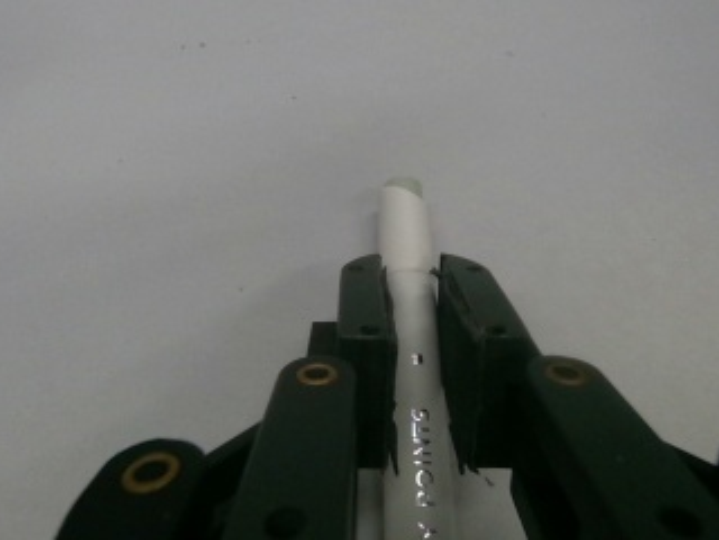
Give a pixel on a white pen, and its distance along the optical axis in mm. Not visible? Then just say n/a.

(412,338), 91 mm

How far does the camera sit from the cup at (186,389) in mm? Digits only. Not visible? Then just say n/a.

n/a

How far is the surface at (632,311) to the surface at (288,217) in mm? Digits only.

91

